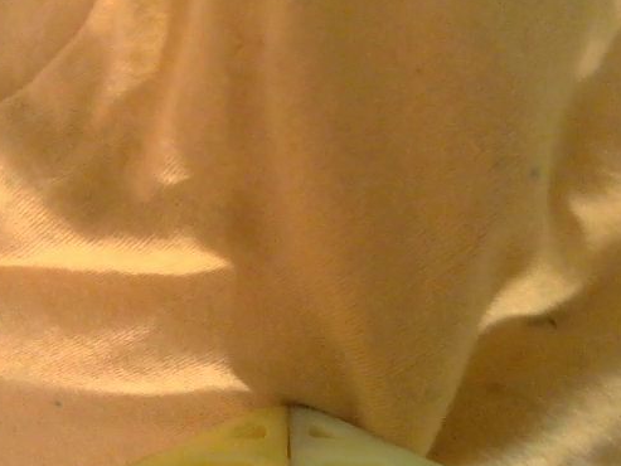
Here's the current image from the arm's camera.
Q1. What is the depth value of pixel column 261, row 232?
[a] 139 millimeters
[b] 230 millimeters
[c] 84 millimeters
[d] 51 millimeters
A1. [c] 84 millimeters

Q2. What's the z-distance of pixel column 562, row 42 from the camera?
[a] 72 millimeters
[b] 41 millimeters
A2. [a] 72 millimeters

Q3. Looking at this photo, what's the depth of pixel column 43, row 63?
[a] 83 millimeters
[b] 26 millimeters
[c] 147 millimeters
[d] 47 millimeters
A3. [a] 83 millimeters

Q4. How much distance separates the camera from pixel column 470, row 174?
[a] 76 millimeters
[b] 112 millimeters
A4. [a] 76 millimeters

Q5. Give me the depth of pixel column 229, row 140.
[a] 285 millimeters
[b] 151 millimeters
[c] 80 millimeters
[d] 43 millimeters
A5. [c] 80 millimeters

